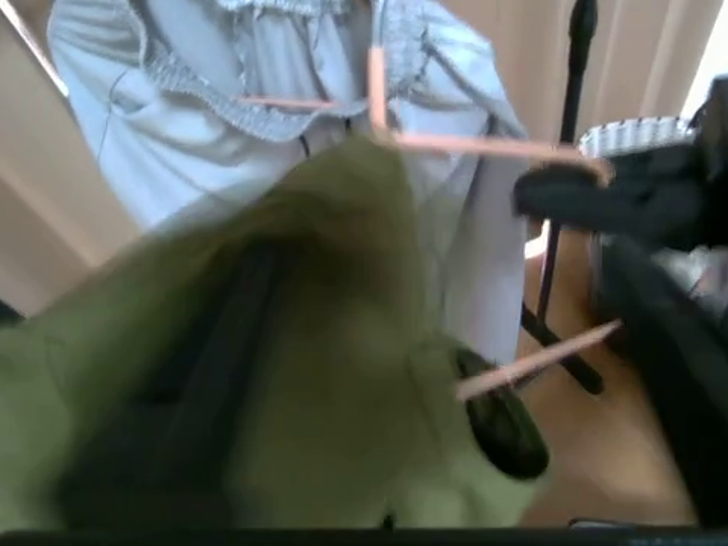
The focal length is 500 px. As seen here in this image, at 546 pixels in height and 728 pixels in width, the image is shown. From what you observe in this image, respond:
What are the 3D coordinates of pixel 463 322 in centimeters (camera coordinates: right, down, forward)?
(11.9, 6.0, 59.5)

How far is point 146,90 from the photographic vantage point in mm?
468

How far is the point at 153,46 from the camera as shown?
40.9cm

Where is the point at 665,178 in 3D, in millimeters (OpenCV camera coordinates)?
(125, -39, 198)

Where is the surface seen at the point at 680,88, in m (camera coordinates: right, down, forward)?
(0.884, -0.517, 1.330)

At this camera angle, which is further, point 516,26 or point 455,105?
point 516,26

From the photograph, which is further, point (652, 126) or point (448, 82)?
point (652, 126)

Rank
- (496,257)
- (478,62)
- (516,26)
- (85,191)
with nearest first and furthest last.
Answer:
(478,62) → (496,257) → (85,191) → (516,26)

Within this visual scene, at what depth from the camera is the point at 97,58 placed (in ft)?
1.533

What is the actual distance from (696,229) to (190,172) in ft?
1.621

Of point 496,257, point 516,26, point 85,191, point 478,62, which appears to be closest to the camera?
point 478,62

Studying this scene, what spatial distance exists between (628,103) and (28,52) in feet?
4.094

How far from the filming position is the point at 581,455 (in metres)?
1.093

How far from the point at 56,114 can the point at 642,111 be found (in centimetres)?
132.6

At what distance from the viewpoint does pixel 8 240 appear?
634 mm

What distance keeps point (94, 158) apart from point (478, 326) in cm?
47.2

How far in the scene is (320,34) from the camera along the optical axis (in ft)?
1.283

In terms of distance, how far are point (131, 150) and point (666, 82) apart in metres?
1.322

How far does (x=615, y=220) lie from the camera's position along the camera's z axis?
204 millimetres

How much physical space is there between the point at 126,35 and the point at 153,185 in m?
0.187

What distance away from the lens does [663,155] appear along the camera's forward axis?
0.207 metres

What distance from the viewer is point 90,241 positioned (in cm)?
71.3

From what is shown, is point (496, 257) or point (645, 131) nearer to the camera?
point (496, 257)
